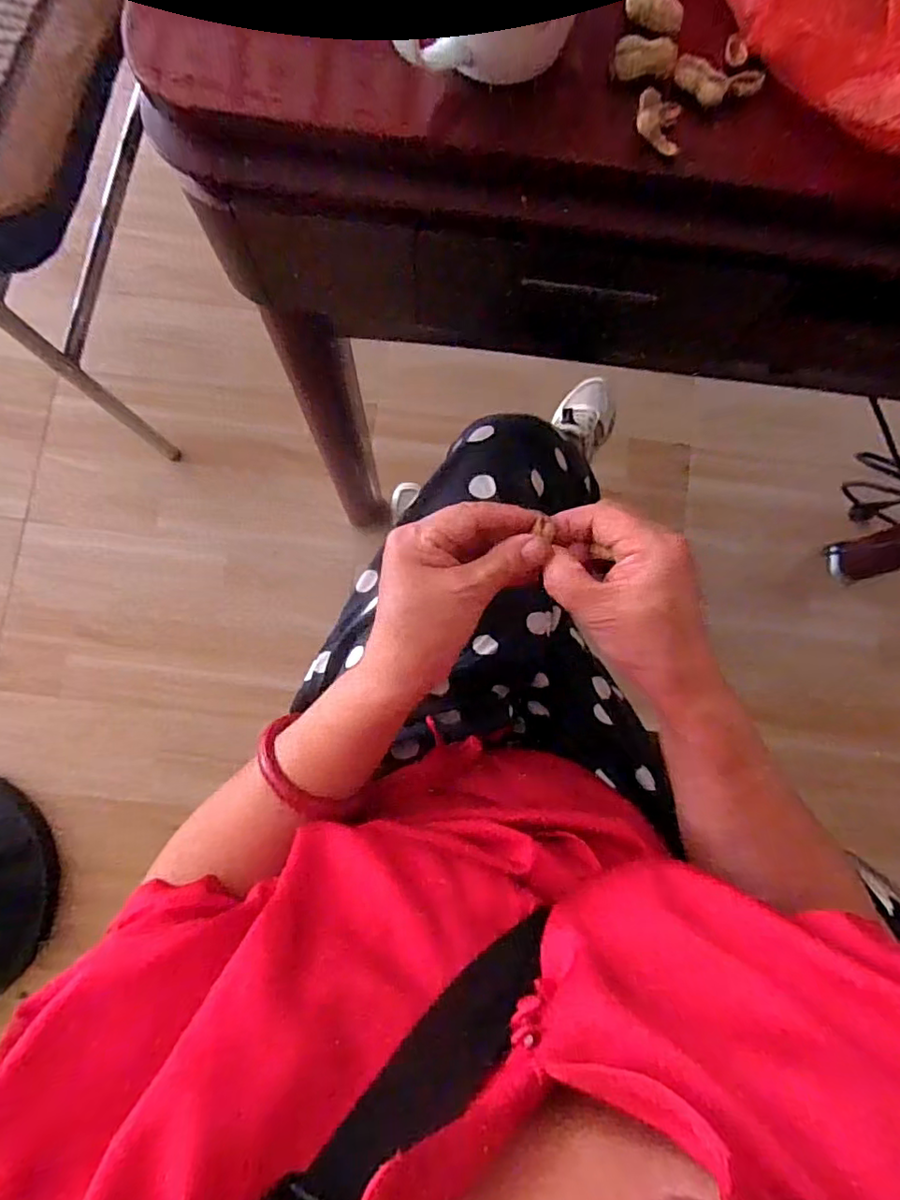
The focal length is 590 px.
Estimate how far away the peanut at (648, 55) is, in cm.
29.4
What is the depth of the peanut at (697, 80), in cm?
29.3
